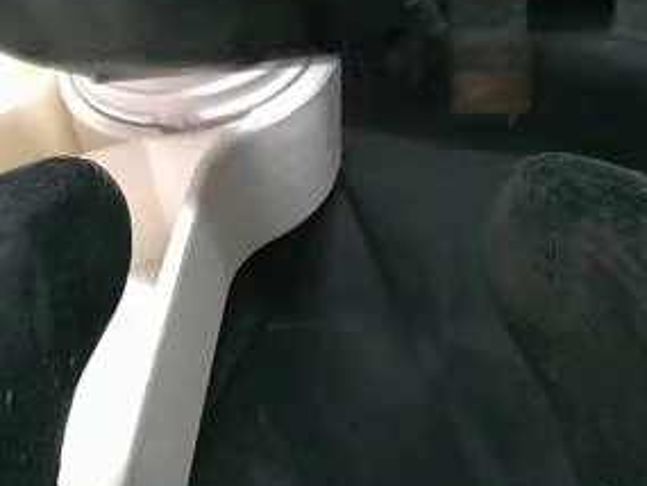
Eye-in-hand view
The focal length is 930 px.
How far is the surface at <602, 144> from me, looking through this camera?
About 19.1cm
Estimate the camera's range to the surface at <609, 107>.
About 19.4cm
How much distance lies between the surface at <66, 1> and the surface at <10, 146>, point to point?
About 6.3cm
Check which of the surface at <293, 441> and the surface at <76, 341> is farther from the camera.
The surface at <293, 441>
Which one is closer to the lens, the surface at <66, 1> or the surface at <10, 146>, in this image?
The surface at <66, 1>
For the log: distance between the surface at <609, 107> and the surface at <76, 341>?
About 14.0cm
